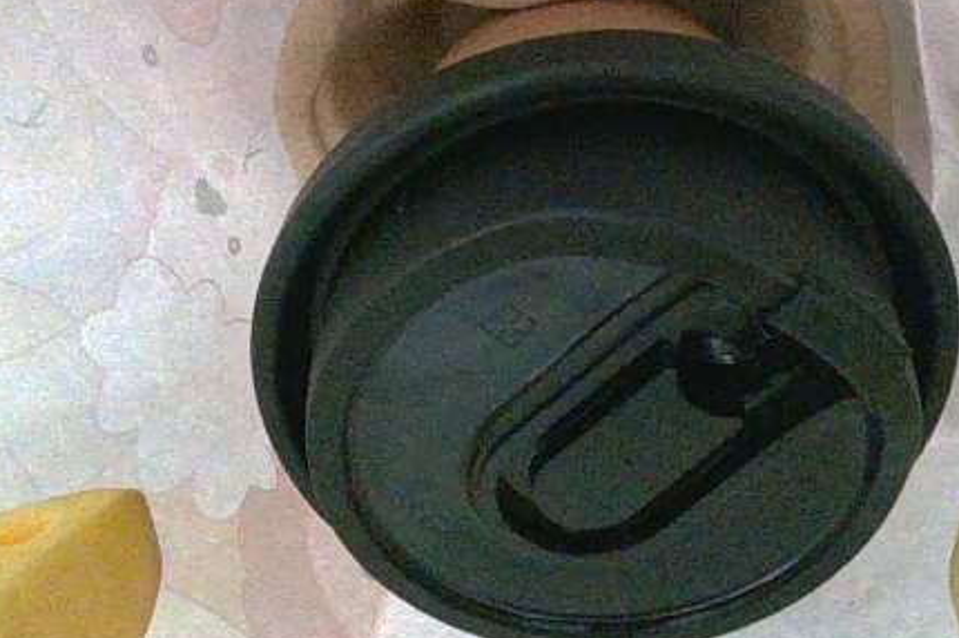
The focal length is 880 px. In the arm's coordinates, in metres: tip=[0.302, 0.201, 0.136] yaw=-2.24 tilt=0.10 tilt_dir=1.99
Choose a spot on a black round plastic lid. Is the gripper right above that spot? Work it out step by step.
Black round plastic lid: at (605, 358)
Going straight down, the gripper lands at: (561, 458)
Gap right in the picture ≈ 0.005 m
Gap up in the picture ≈ 0.015 m
Picture right, in the arm's axes = (cos(yaw), sin(yaw)) = (cos(-2.24), sin(-2.24)) = (-0.620, -0.784)
Picture up, in the arm's axes = (-sin(yaw), cos(yaw)) = (0.784, -0.620)
Move = gap right × picture right + gap up × picture up = 0.005 × (-0.620, -0.784) + 0.015 × (0.784, -0.620) = (0.009, -0.013) m
Goal = tip + move = (0.302, 0.201) + (0.009, -0.013) = (0.311, 0.188) m
Length of the move = √(0.009² + (-0.013)²) = 0.016 m
Lined up (within 0.02 m)? 0.016 < 0.02, so yes
